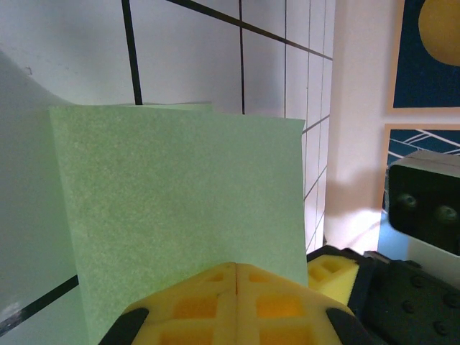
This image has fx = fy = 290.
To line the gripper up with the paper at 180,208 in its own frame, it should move 1.8 centimetres left and 2.0 centimetres up.
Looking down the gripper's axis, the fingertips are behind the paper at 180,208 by 1.1 centimetres.
